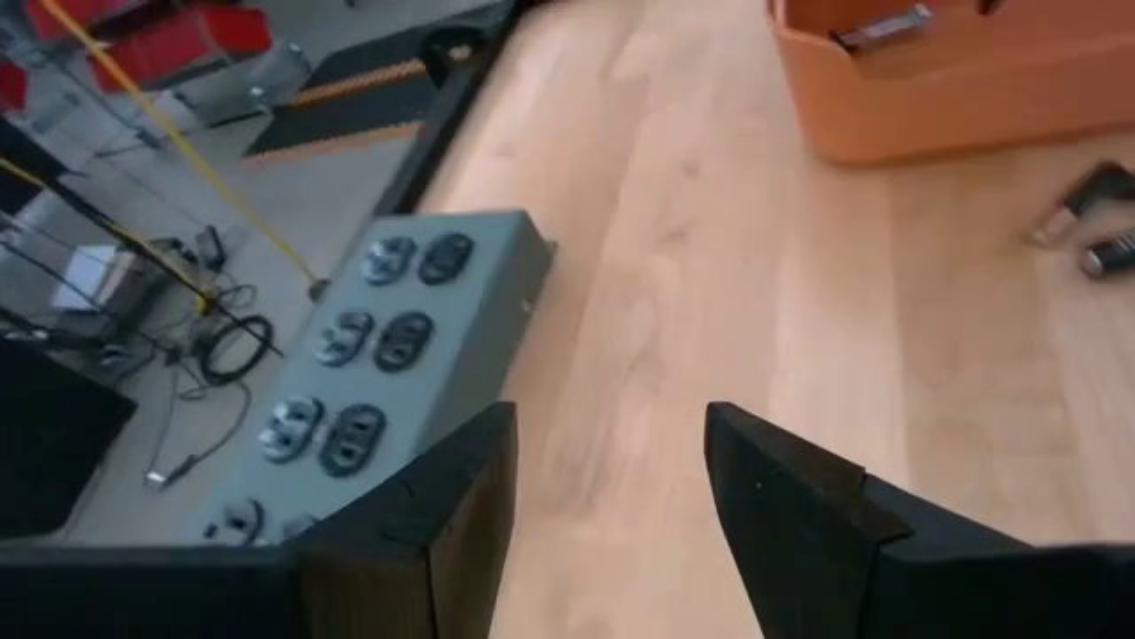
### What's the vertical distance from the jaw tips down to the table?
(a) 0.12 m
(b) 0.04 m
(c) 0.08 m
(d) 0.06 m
a

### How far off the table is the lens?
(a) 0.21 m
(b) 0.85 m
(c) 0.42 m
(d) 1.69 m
a

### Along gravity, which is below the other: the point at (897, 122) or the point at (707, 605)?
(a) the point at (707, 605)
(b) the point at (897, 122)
a

